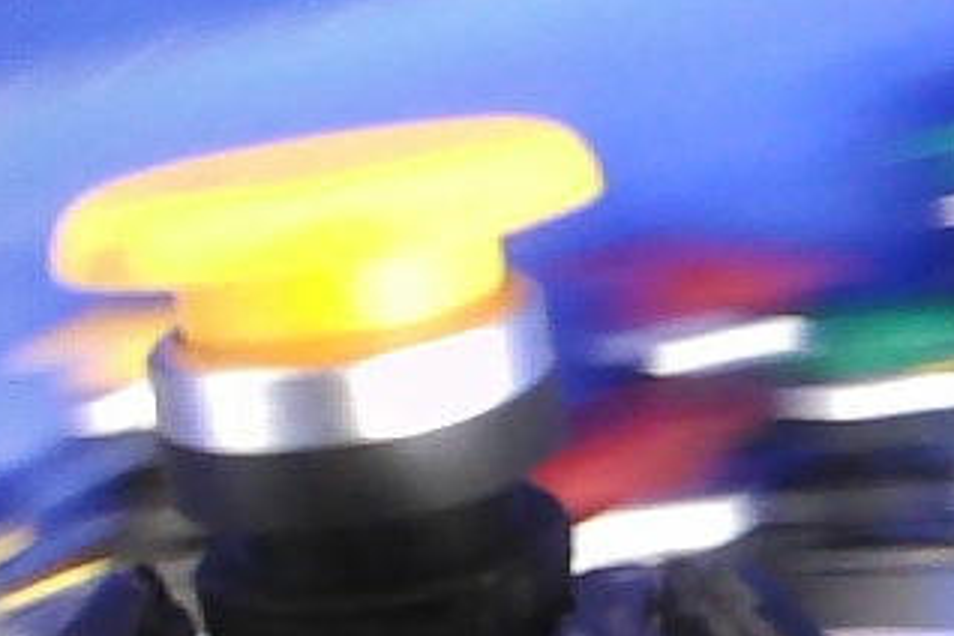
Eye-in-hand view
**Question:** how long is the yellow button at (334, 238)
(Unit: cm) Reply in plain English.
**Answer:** around 3.7 centimeters

